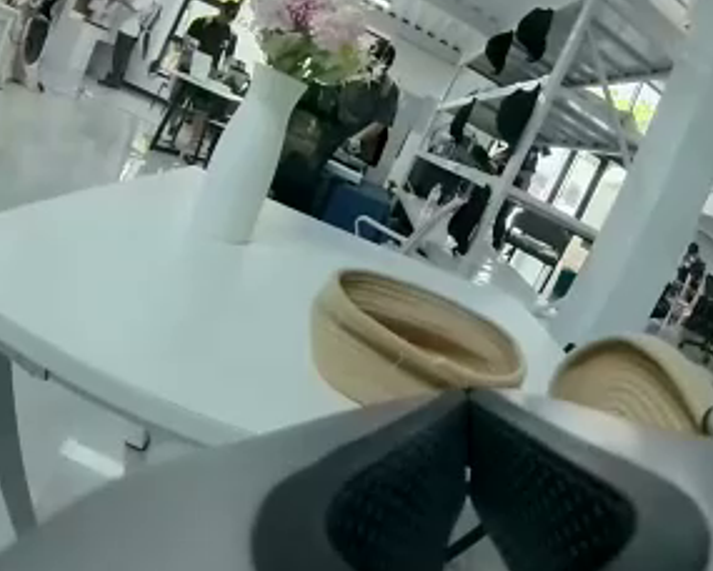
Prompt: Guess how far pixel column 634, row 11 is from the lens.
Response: 92.4 cm.

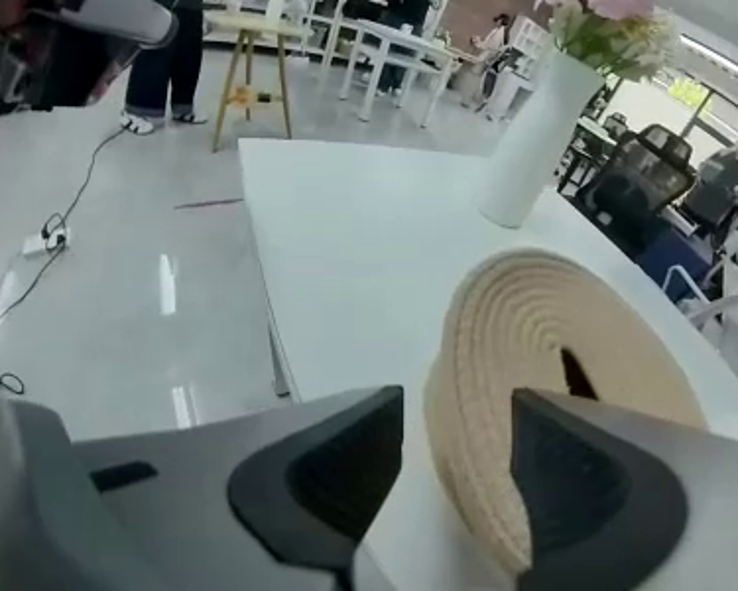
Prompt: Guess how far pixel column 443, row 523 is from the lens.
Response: 15.7 cm.

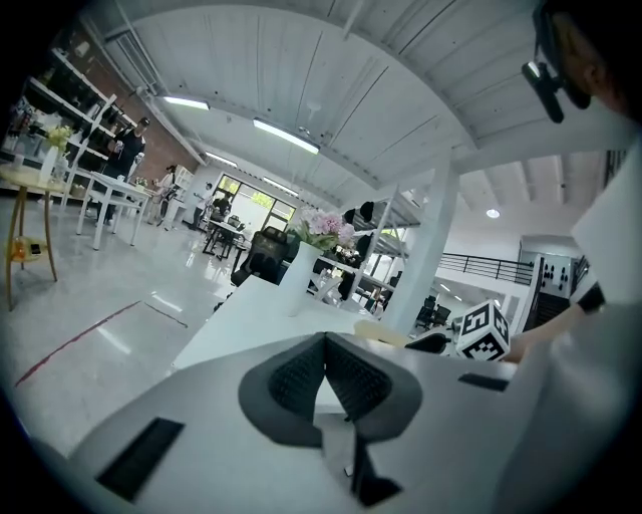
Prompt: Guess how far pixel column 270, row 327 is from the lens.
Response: 35.7 cm.

